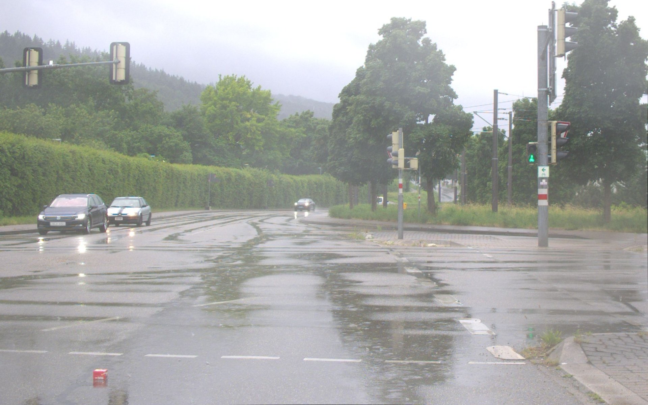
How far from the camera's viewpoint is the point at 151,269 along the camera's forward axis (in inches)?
832

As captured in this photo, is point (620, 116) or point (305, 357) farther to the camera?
point (620, 116)

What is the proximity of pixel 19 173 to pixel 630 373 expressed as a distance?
1820 inches

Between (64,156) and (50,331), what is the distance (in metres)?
47.5

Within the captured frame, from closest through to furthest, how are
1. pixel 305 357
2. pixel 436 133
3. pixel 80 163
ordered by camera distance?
pixel 305 357 → pixel 436 133 → pixel 80 163

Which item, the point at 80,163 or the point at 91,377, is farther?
the point at 80,163

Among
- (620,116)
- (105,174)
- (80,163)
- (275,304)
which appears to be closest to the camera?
(275,304)

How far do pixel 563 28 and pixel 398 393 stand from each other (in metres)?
24.7

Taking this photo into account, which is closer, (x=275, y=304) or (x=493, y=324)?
(x=493, y=324)

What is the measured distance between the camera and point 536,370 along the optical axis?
956cm

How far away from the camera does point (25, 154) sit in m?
53.4

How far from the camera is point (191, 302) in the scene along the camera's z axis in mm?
15409

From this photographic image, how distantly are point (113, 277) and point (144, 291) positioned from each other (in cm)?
283

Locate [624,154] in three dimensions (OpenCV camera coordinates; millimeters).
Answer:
(11935, -1711, 45578)

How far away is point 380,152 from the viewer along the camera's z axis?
54201mm

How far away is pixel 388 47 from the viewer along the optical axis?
5420 cm

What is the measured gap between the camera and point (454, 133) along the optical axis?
51798 millimetres

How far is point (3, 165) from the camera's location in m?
51.6

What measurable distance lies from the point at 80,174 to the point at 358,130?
16970mm

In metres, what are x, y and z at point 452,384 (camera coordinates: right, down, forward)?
(1.00, 1.42, 8.85)

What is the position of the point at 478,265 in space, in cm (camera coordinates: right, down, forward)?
(309, 131, 2278)

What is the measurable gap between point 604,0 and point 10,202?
89.6 ft

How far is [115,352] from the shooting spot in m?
10.6
